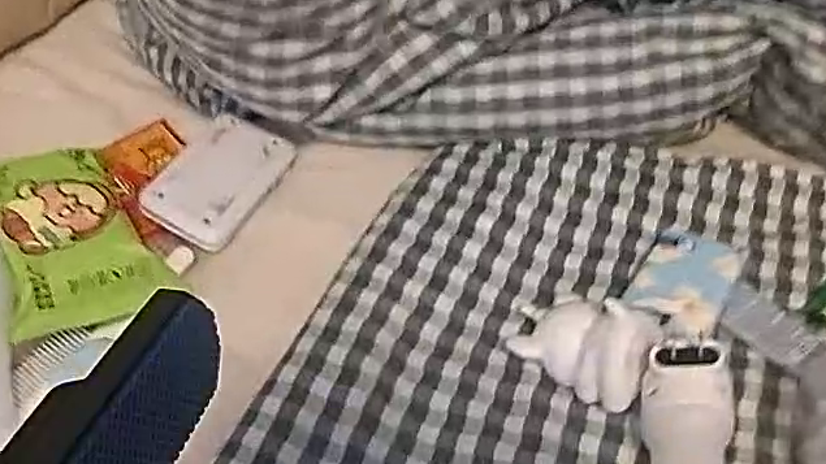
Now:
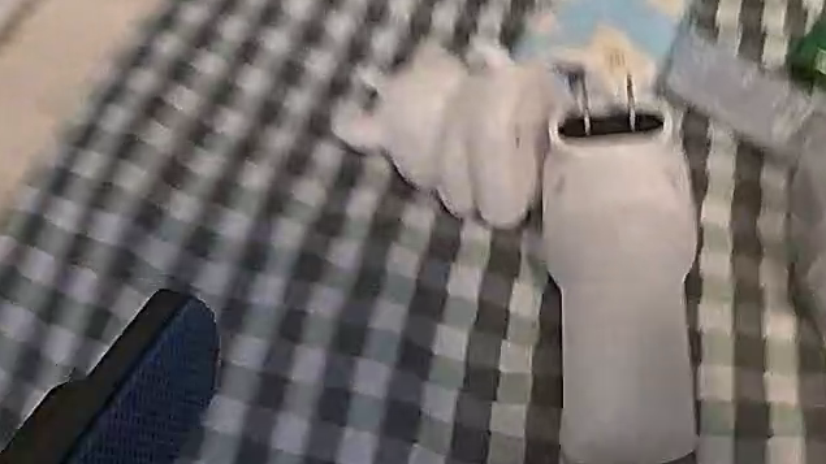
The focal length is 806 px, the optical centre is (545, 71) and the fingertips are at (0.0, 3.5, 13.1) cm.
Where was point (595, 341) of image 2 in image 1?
out of view
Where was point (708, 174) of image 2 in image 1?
[745, 383]
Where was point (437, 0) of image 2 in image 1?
[568, 252]
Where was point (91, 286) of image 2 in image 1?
[348, 436]
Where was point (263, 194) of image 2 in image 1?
[455, 382]
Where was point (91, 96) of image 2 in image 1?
[327, 306]
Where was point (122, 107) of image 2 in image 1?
[351, 315]
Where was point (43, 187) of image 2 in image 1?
[302, 367]
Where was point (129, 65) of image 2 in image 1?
[352, 284]
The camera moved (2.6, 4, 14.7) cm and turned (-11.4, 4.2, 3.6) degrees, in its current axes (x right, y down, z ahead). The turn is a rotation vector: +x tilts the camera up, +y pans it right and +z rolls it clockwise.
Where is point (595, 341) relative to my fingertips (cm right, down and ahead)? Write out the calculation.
Same point in image 1: out of view, so can't triangulate
Depth by eye ≈ 19.0 cm
Right of the camera ≈ 1.2 cm
Down from the camera ≈ 6.6 cm
Offset = (right, down, depth) − fingertips = (1.2, 6.6, 19.0) − (0.0, 3.5, 13.1) = (1.2, 3.1, 5.9) cm
Would closing now pinch that exact spot? no
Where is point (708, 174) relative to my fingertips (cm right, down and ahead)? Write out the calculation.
Same point in image 1: (745, 383)
Lens distortion: too large to triangulate
Depth by eye ≈ 25.7 cm
Right of the camera ≈ 5.3 cm
Down from the camera ≈ 3.4 cm
Offset = (right, down, depth) − fingertips = (5.3, 3.4, 25.7) − (0.0, 3.5, 13.1) = (5.3, -0.1, 12.6) cm
Would closing now pinch that exact spot? no
